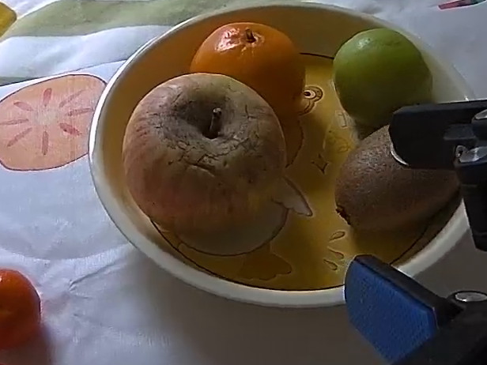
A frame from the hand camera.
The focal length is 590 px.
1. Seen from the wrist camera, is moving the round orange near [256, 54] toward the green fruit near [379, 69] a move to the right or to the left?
Right
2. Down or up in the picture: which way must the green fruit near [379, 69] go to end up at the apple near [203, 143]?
Down
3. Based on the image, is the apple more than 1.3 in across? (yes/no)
Yes
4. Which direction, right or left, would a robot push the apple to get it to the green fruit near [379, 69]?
Right
